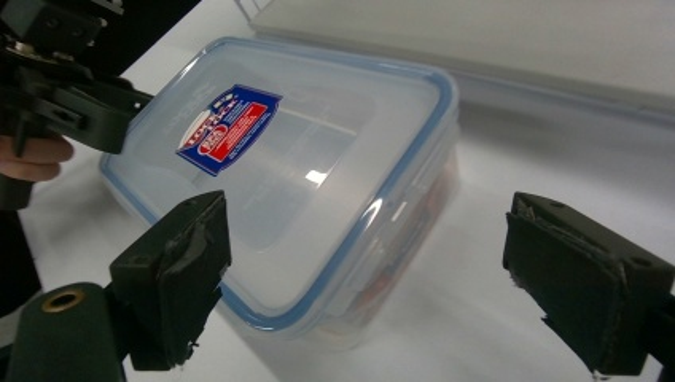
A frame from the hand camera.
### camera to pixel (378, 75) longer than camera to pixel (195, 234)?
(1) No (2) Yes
2

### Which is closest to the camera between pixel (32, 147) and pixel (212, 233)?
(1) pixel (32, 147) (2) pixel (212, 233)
2

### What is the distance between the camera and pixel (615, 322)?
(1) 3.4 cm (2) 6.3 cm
2

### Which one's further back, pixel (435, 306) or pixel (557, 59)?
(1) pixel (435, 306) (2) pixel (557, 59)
2

